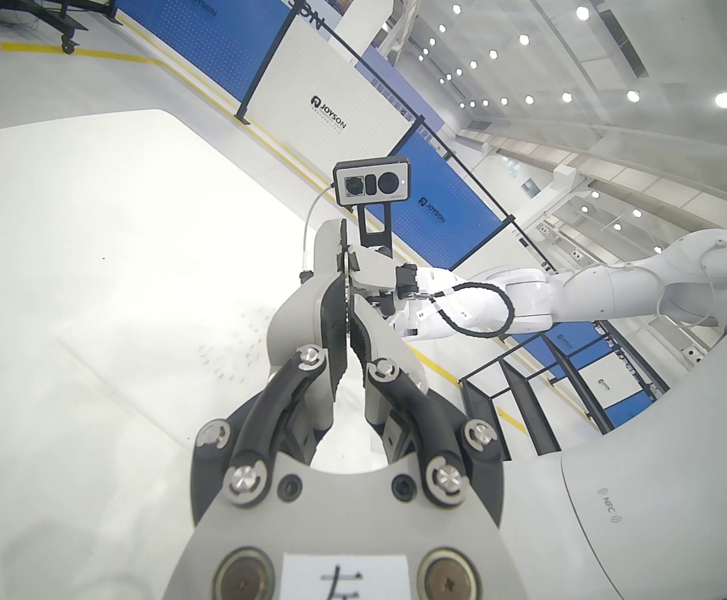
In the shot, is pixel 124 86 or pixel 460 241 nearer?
pixel 124 86

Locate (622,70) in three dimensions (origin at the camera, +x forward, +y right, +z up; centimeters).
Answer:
(331.4, 379.4, 323.4)

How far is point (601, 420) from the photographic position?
4.201ft

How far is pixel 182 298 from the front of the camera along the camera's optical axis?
0.311 m

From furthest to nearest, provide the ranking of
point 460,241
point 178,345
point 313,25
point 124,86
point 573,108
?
point 573,108 > point 460,241 > point 313,25 > point 124,86 > point 178,345

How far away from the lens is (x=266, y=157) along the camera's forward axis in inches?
100.77

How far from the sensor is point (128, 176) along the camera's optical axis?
1.183 feet

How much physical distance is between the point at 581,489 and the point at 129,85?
2857 millimetres

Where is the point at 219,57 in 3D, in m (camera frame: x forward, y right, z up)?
(2.362, -1.250, 2.251)

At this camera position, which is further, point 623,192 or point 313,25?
point 623,192

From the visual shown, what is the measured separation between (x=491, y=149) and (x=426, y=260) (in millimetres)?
4112

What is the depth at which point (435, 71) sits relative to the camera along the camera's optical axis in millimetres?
5594

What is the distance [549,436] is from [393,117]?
2.928 meters

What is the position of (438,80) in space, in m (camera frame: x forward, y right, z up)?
(5.687, 1.845, 4.782)

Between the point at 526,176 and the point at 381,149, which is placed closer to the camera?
the point at 381,149

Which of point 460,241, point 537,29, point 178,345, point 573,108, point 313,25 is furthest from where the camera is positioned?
point 573,108

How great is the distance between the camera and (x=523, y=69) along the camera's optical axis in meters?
4.704

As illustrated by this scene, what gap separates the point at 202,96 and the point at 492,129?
5.988 meters

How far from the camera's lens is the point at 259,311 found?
38.4 cm

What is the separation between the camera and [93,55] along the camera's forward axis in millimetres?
1611

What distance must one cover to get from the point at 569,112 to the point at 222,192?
681.3 centimetres

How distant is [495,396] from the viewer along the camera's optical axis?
2415mm

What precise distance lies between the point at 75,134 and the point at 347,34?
534.3 cm
